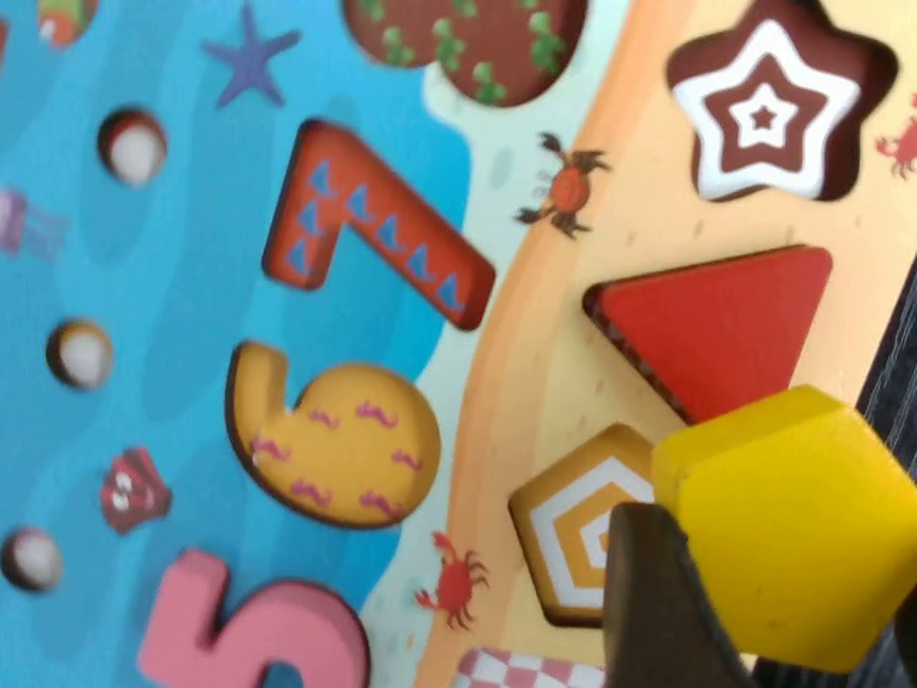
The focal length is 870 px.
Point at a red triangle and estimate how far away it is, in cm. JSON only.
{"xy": [714, 333], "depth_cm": 14.4}
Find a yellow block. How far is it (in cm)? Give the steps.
Pixel: (794, 508)
Edge pixels: (741, 410), (868, 648)
Span in pixels = √((868 − 741)² + (648 − 410)²) = 270 px
Real span ≈ 3.6 cm
Depth = focal length × real span / span in pixels = 870 × 3.6 / 270 = 11.6 cm
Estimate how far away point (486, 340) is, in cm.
15.5
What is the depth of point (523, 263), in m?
0.153
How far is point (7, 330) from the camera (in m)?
0.164
